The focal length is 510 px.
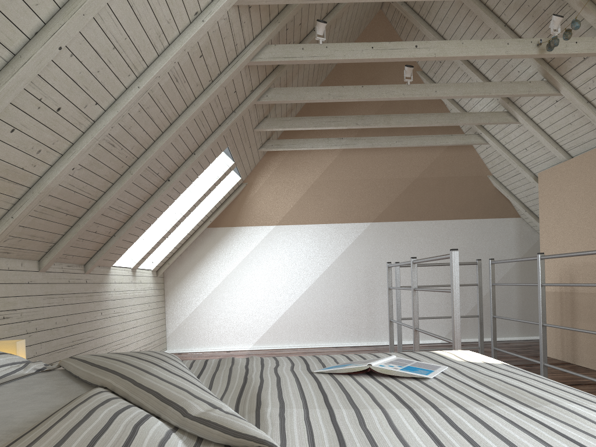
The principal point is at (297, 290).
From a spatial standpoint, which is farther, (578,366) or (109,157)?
(578,366)

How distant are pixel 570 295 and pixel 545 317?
2.86ft

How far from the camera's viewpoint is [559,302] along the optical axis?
4063 millimetres

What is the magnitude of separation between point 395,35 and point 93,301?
3228mm

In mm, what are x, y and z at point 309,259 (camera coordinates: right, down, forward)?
(125, -323, 5372)

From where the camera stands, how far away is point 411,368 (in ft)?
4.01

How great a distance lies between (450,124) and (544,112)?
0.66 m

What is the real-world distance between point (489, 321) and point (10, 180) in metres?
4.75

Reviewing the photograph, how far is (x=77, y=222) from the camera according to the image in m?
2.64

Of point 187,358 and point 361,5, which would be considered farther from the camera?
point 187,358

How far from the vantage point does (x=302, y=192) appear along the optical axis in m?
5.14

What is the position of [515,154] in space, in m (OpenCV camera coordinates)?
(1.90, -1.18, 4.47)

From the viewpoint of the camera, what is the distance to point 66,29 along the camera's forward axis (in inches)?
57.8

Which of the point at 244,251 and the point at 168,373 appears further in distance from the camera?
the point at 244,251

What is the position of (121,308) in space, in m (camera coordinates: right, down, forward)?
(-1.36, 0.14, 3.93)

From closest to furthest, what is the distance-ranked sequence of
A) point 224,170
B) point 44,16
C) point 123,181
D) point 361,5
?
point 44,16 < point 123,181 < point 361,5 < point 224,170

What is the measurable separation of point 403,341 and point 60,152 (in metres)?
4.10

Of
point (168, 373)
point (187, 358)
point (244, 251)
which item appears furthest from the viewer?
point (244, 251)

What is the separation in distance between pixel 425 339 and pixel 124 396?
4.69 metres

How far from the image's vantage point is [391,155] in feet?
16.2

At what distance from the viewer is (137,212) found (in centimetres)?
325

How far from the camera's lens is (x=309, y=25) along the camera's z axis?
3.16 metres

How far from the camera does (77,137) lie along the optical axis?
204 centimetres
